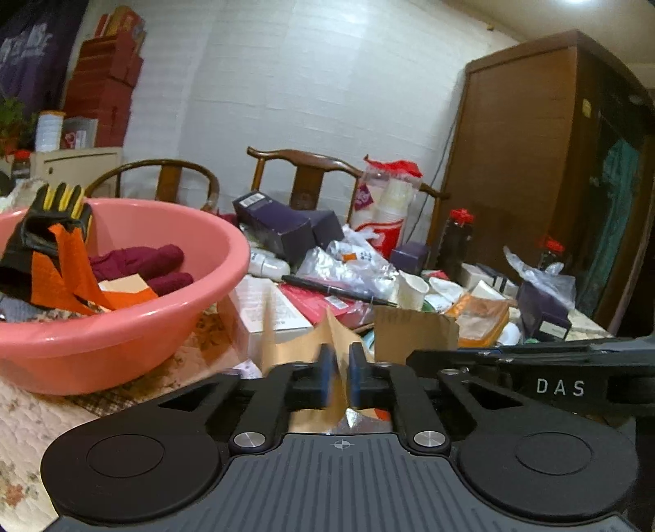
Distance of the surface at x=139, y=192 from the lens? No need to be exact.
Estimated at 1.31 m.
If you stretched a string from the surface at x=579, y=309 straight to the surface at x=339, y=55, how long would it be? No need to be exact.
I get 1.67 m.
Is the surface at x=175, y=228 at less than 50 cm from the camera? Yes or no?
yes
